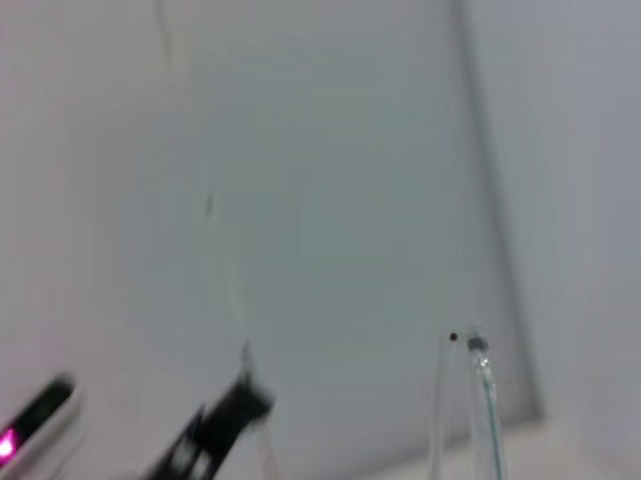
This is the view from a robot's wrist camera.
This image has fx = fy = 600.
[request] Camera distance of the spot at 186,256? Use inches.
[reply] Approximately 28.5 in.
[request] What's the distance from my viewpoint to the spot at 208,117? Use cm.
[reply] Approximately 71.5 cm.
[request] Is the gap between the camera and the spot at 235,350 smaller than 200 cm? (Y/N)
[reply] Y.
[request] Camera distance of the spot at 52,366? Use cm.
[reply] Approximately 71.0 cm.
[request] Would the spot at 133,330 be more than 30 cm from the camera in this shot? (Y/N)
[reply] Y.
